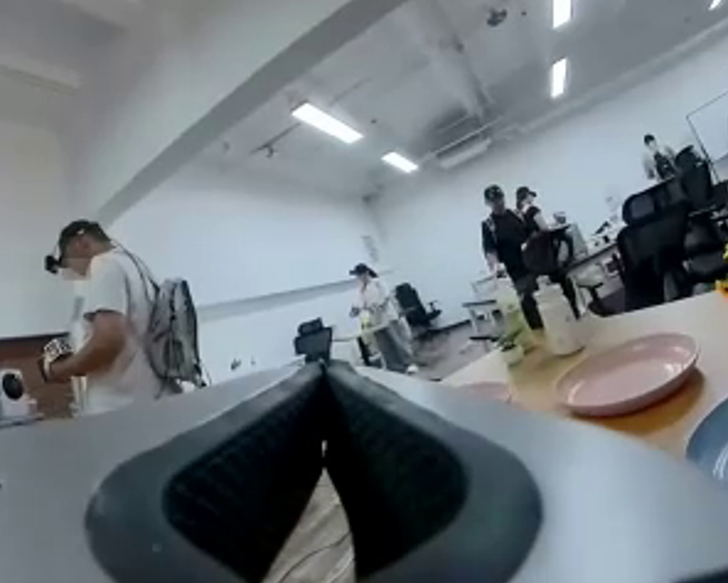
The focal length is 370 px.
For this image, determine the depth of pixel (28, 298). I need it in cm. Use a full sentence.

Pixel (28, 298) sits 196.5 cm from the camera.

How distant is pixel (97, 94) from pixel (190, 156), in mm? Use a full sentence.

The actual distance between pixel (190, 156) and pixel (97, 94) is close to 1069 mm.

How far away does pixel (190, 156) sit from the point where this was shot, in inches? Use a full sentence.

Measured from the camera, pixel (190, 156) is 74.5 in away.

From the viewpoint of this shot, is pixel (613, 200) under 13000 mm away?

Yes.

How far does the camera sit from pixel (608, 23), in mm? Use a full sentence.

Pixel (608, 23) appears at a camera distance of 4224 mm.

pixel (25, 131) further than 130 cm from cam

Yes.

